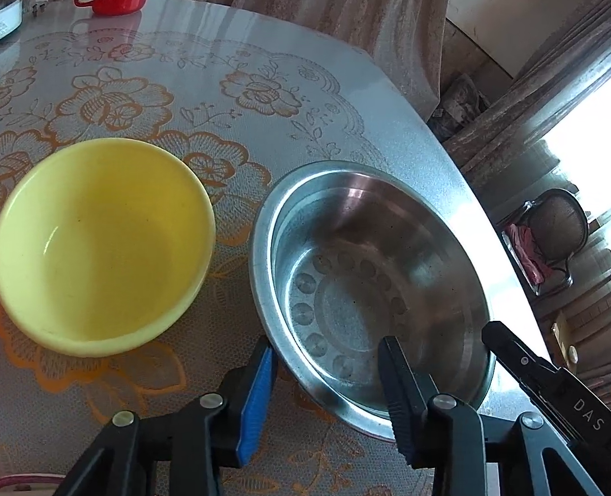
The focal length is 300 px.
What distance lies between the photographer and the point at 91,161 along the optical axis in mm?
130

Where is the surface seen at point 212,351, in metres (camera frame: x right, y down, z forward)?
(-0.050, 0.053, 0.147)

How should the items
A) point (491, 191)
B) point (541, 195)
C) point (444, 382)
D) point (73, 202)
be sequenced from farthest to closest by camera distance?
point (491, 191), point (541, 195), point (444, 382), point (73, 202)

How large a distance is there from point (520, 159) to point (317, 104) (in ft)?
6.886

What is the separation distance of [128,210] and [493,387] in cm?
33.0

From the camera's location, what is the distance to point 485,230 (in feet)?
1.250

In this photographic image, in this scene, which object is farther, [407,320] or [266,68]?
[266,68]

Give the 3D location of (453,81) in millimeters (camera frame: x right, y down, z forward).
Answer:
(1202, -1419, 2029)

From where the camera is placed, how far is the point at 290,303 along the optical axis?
0.177 m

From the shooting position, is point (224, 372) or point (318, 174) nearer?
point (224, 372)

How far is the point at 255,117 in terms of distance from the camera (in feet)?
0.889

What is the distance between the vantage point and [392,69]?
4.626ft

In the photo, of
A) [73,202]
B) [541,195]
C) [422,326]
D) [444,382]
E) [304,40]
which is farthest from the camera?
[541,195]

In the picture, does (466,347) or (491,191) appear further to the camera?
(491,191)

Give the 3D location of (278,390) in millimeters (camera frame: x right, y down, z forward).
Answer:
(-15, 77, 151)

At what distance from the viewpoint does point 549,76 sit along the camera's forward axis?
4.242ft

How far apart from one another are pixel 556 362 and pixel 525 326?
149.1 centimetres

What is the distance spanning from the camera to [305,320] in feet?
0.577

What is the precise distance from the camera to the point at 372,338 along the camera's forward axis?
186 millimetres

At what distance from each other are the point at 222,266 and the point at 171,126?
0.134 meters

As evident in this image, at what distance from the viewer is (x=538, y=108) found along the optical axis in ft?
4.752

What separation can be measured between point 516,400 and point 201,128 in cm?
40.7

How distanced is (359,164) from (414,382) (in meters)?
0.145
